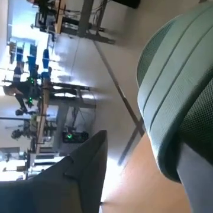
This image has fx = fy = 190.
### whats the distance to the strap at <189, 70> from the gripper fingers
roughly 4.5 centimetres

